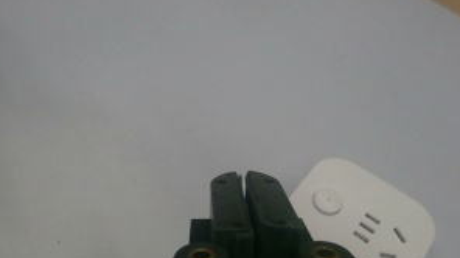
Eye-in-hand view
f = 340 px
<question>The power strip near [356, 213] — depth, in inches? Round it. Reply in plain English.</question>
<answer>The depth is 7 inches.</answer>
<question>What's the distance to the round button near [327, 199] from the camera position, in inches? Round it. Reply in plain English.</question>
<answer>The round button near [327, 199] sits about 7 inches away.</answer>
